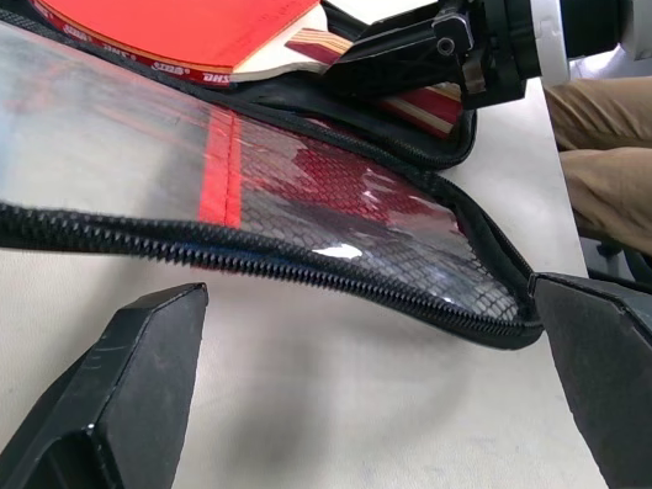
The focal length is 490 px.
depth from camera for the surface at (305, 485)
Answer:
5.4 inches
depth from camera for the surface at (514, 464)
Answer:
6.2 inches
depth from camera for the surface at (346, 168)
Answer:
7.5 inches
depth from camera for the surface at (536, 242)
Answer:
8.8 inches
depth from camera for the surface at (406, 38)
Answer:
8.1 inches
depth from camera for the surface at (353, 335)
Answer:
6.7 inches
